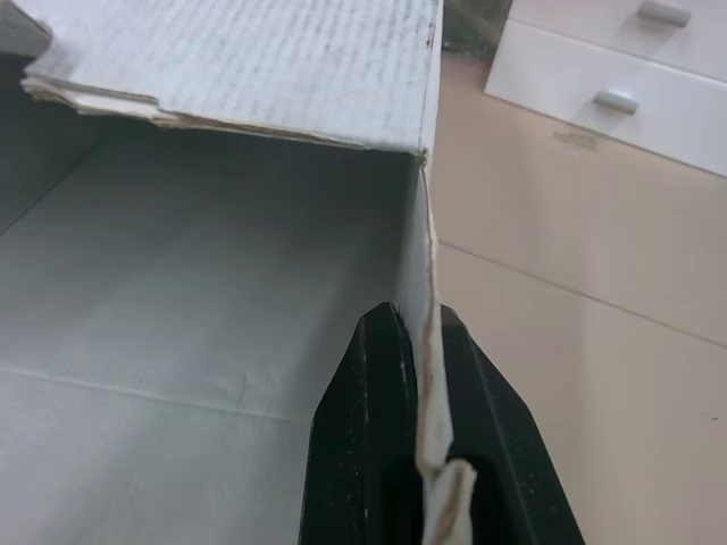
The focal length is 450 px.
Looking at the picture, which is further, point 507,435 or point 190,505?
point 190,505

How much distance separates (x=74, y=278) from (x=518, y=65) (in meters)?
0.29

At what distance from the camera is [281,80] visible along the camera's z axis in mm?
77

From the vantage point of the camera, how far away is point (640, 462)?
139 mm

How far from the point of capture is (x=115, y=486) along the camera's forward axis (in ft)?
0.36

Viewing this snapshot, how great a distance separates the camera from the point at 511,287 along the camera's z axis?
0.620 feet

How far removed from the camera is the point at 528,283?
0.631ft

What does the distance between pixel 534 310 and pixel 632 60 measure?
0.629 ft

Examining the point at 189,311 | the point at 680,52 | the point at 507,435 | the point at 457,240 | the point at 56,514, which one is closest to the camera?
the point at 507,435

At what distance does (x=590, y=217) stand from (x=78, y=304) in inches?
9.15

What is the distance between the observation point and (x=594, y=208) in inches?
9.58

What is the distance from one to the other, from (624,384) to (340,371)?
0.440 ft

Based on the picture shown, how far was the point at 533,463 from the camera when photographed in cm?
6.2

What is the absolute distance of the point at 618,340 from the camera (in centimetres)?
17.6

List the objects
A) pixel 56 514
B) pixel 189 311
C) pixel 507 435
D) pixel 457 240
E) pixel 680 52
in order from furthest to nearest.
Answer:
pixel 680 52 → pixel 457 240 → pixel 189 311 → pixel 56 514 → pixel 507 435

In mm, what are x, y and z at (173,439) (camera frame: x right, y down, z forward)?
(-50, 44, 118)

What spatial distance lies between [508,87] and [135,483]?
1.024 ft

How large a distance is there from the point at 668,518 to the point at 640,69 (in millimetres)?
253

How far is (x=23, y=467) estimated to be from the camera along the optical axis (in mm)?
110

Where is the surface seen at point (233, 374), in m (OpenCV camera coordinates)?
(-0.038, 0.029, 0.132)

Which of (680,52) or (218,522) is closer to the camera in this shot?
(218,522)

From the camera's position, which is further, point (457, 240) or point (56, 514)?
point (457, 240)

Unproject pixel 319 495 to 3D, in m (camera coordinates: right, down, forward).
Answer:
(-0.006, 0.029, 0.058)
